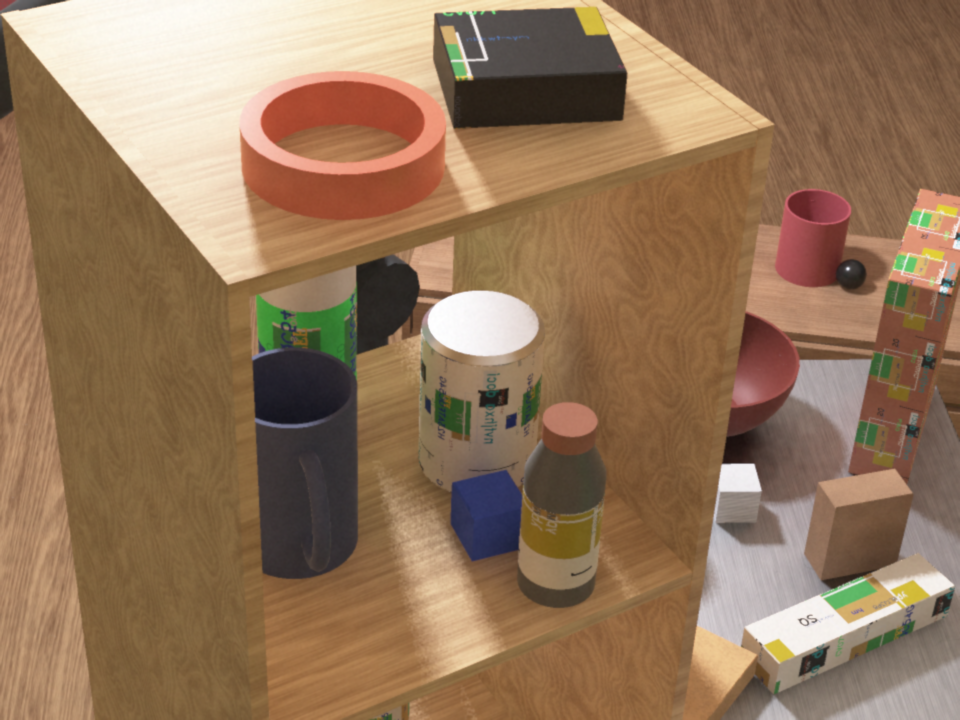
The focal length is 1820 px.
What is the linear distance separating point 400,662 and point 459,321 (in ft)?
0.68

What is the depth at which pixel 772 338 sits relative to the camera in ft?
5.59

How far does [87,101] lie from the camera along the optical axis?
2.936 feet

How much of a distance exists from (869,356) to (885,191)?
118.2 cm

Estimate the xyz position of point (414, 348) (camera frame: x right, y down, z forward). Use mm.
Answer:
(-45, -8, 1247)

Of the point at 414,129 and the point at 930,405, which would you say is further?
the point at 930,405

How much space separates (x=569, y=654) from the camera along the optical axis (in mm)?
1260

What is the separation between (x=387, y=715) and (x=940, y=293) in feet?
1.94

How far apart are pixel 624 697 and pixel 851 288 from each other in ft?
4.73

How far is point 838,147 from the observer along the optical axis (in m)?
3.70

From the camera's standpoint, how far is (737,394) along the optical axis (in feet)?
5.63

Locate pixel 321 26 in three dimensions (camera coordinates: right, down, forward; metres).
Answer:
(-0.084, -0.177, 0.969)

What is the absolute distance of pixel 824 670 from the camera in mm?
1443

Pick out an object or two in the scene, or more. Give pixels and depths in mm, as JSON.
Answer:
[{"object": "can", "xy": [479, 387], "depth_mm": 1069}]

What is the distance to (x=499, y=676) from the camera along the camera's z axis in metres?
1.38

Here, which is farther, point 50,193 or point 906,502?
point 906,502

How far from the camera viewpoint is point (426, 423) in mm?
1110

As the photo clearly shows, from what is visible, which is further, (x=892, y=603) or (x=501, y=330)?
(x=892, y=603)
